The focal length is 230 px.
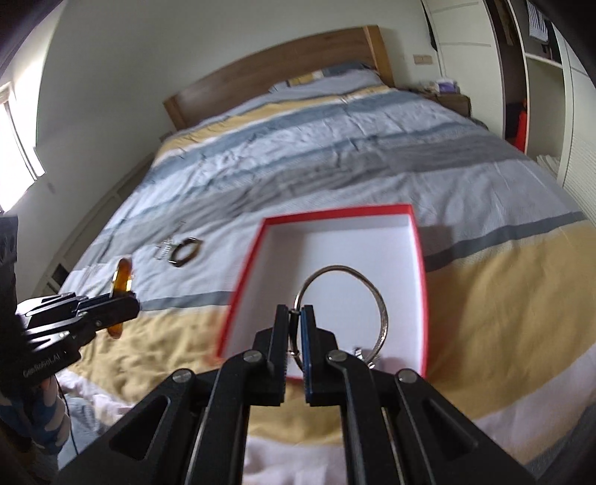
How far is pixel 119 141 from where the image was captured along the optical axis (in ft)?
4.628

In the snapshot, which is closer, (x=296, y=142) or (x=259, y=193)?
(x=259, y=193)

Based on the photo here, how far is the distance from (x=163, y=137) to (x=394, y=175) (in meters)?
2.147

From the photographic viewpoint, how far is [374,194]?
13.38 inches

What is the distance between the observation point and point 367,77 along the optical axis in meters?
1.080

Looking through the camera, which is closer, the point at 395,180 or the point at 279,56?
the point at 395,180

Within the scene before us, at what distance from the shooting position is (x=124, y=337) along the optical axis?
303mm

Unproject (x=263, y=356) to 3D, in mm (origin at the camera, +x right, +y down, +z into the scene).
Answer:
(-12, 38, 78)

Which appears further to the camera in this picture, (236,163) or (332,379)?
(236,163)

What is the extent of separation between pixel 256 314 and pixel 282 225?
13.1cm

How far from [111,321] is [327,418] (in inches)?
7.48

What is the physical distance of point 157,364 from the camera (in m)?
0.252

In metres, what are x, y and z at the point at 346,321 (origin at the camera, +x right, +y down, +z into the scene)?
(0.054, 0.074, 0.229)

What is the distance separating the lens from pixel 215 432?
0.043m

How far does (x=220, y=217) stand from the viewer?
465mm

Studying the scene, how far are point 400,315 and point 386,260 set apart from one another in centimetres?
7.2

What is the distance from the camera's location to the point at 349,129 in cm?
61.9

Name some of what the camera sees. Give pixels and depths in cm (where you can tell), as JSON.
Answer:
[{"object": "red box", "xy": [419, 261], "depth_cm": 20.9}, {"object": "thin silver bangle", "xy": [376, 295]}, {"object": "wooden headboard", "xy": [276, 75], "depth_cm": 132.4}]
